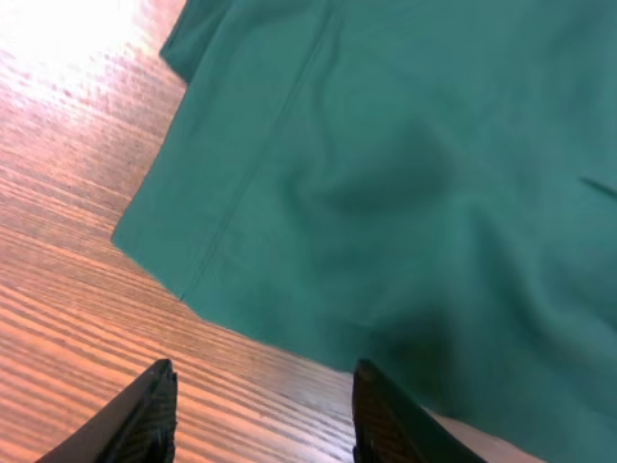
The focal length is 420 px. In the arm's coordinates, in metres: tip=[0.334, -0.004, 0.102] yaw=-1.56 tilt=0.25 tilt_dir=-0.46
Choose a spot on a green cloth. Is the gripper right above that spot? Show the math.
Green cloth: pixel (402, 211)
Where the gripper would land: (238, 247)
Gap right in the picture ~ 0.082 m
Gap up in the picture ~ 0.018 m
Picture right, in the arm's axes = (cos(yaw), sin(yaw)) = (cos(-1.56), sin(-1.56)) = (0.011, -1.000)
Picture up, in the arm's axes = (-sin(yaw), cos(yaw)) = (1.000, 0.011)
Move = gap right * picture right + gap up * picture up = 0.082 * (0.011, -1.000) + 0.018 * (1.000, 0.011) = (0.019, -0.082) m
Target = tip + move = (0.334, -0.004) + (0.019, -0.082) = (0.353, -0.086) m
Distance to move = sqrt(0.019**2 + (-0.082)**2) = 0.084 m
Lined up (within 0.02 m)? 0.084 >= 0.02, so no
